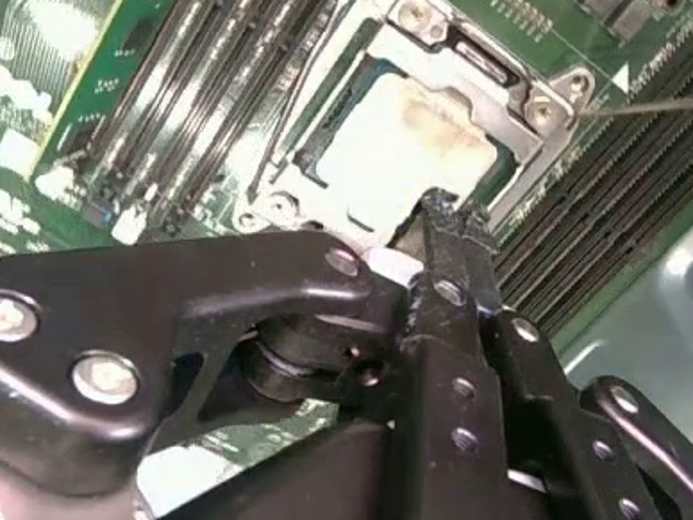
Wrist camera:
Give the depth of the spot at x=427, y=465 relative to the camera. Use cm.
~7.4cm
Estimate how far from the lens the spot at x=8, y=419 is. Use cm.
~6.6cm
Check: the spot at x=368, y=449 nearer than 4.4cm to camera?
nope
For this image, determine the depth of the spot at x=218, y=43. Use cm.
~20.0cm
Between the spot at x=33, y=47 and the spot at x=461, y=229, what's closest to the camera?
the spot at x=461, y=229
